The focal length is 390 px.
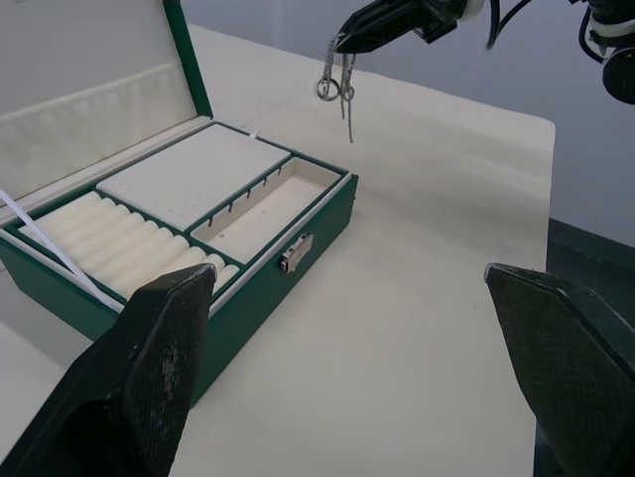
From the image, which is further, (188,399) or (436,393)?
(436,393)

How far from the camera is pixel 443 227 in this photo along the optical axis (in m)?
0.393

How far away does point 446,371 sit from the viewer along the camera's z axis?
0.267 meters

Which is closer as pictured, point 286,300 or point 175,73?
point 286,300

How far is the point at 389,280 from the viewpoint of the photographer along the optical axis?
329 millimetres

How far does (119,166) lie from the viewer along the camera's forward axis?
320 mm

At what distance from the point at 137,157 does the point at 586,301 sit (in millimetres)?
336

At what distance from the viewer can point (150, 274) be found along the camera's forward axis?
24.1cm

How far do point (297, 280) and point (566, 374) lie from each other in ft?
0.824

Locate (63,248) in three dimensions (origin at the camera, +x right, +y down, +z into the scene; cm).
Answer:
(-16.3, 0.8, 24.8)

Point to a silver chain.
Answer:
[334, 85]

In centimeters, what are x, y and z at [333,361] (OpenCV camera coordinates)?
(1.1, 8.5, 26.6)

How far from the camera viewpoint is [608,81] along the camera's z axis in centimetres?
34.0

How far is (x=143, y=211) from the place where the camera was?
0.282m

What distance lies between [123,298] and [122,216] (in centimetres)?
8.3

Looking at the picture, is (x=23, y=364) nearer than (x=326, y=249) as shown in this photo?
Yes

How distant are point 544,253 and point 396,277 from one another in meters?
0.156

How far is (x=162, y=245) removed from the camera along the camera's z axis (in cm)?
26.0
